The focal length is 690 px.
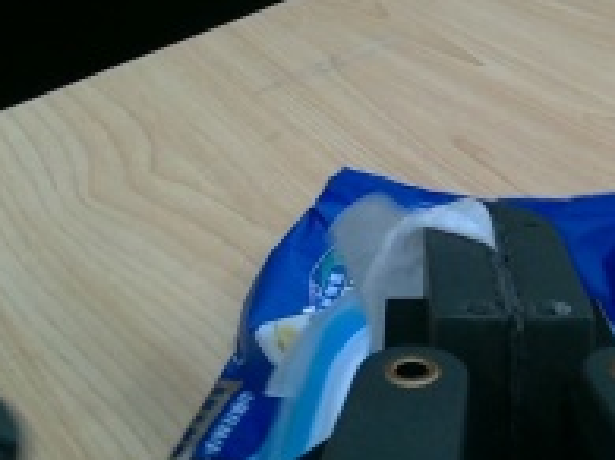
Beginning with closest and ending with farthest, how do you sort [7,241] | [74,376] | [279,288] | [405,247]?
[405,247] < [279,288] < [74,376] < [7,241]

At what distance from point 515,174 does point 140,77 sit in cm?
19.4

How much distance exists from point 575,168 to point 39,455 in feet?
0.701

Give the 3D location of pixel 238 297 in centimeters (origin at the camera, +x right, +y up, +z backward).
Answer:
(-2.3, -2.3, -24.4)

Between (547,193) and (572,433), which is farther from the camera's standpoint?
(547,193)

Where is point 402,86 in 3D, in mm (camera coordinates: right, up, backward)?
(46, 69, -326)

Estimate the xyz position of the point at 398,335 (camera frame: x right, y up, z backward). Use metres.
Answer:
(0.012, -0.014, -0.090)

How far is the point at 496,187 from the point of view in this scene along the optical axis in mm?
267

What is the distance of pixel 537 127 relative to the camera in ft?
0.957

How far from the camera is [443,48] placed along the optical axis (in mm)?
348

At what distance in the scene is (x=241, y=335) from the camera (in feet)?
0.672

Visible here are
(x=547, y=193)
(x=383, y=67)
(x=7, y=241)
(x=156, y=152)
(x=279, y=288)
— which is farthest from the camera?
(x=383, y=67)

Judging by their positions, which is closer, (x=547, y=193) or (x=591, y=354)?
(x=591, y=354)

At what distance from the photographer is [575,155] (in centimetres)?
27.4

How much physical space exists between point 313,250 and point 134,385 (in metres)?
0.071

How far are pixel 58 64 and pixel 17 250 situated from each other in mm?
717

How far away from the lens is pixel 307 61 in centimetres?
35.2

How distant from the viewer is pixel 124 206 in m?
0.287

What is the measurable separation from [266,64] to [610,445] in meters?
0.315

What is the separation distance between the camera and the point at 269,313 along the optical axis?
19.9 cm

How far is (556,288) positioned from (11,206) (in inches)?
10.22

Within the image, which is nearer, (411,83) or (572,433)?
(572,433)

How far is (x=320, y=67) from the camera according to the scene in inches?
13.62
